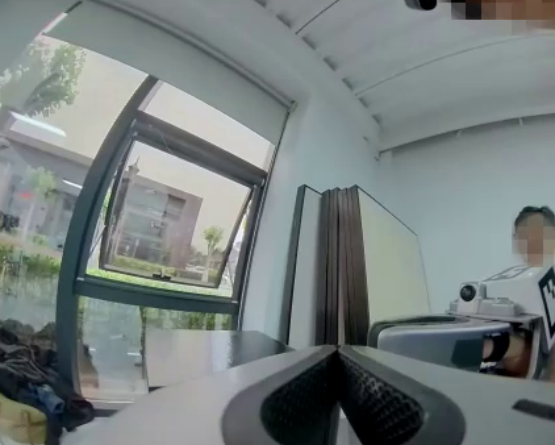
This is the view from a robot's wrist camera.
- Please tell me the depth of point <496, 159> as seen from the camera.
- 98.6cm
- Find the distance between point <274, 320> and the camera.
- 95.8cm
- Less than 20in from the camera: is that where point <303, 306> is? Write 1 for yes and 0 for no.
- 0
